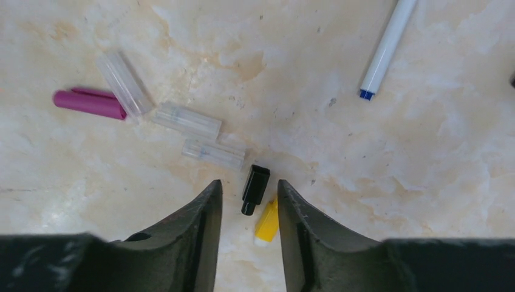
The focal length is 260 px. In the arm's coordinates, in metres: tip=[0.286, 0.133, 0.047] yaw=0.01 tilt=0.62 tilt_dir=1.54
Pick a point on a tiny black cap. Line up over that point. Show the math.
Tiny black cap: at (258, 177)
Where the gripper would land: (250, 168)
Offset right in the image ≈ 0.005 m
Offset up in the image ≈ -0.005 m
Image right, in the arm's axes = (cos(yaw), sin(yaw)) = (cos(0.01), sin(0.01)) = (1.000, 0.010)
Image up, in the arm's axes = (-sin(yaw), cos(yaw)) = (-0.010, 1.000)
Move = offset right × image right + offset up × image up = 0.005 × (1.000, 0.010) + (-0.005) × (-0.010, 1.000) = (0.005, -0.005) m
New position = tip + move = (0.286, 0.133) + (0.005, -0.005) = (0.291, 0.128) m
Distance to move = √(0.005² + (-0.005)²) = 0.007 m
Already lined up (within 0.02 m)? 0.007 < 0.02, so yes
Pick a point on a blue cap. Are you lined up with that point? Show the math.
Blue cap: at (365, 94)
Where the gripper would land: (250, 168)
Offset right in the image ≈ 0.072 m
Offset up in the image ≈ 0.049 m
Image right, in the arm's axes = (cos(yaw), sin(yaw)) = (cos(0.01), sin(0.01)) = (1.000, 0.010)
Image up, in the arm's axes = (-sin(yaw), cos(yaw)) = (-0.010, 1.000)
Move = offset right × image right + offset up × image up = 0.072 × (1.000, 0.010) + 0.049 × (-0.010, 1.000) = (0.072, 0.050) m
New position = tip + move = (0.286, 0.133) + (0.072, 0.050) = (0.358, 0.183) m
Distance to move = √(0.072² + 0.050²) = 0.088 m
Lined up (within 0.02 m)? 0.088 ≥ 0.02, so no
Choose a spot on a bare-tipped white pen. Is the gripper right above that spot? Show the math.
Bare-tipped white pen: at (378, 68)
Where the gripper would land: (250, 168)
Offset right in the image ≈ 0.079 m
Offset up in the image ≈ 0.064 m
Image right, in the arm's axes = (cos(yaw), sin(yaw)) = (cos(0.01), sin(0.01)) = (1.000, 0.010)
Image up, in the arm's axes = (-sin(yaw), cos(yaw)) = (-0.010, 1.000)
Move = offset right × image right + offset up × image up = 0.079 × (1.000, 0.010) + 0.064 × (-0.010, 1.000) = (0.078, 0.065) m
New position = tip + move = (0.286, 0.133) + (0.078, 0.065) = (0.364, 0.198) m
Distance to move = √(0.078² + 0.065²) = 0.102 m
Lined up (within 0.02 m)? 0.102 ≥ 0.02, so no
